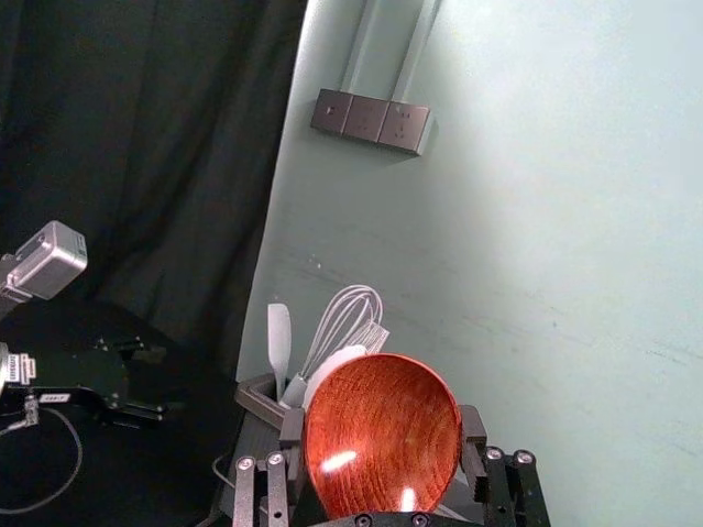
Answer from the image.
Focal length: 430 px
Compare point [613, 42] with point [183, 164]: which one is closer to the camera?
a) point [183, 164] b) point [613, 42]

b

Point [132, 295] is how far from the camera?
a) 36 in b) 71 in

a

Estimate how far from the lens point [153, 39] is.
a) 60 in b) 120 in c) 30 in d) 15 in

c

What distance separates point [221, 210] from the camera?
a) 21 in b) 38 in

b

Give the depth of point [417, 81] relative to the camera.
a) 12 in b) 35 in c) 20 in

b

Estimate the true distance between point [153, 39] and point [132, 295].
a) 32 in b) 20 in

b

In this image, is point [86, 388] over 21 in away from the camera?
a) Yes b) No

b

what's the real distance point [183, 164] to point [86, 388]
a) 24 in b) 40 in c) 9 in d) 14 in

a

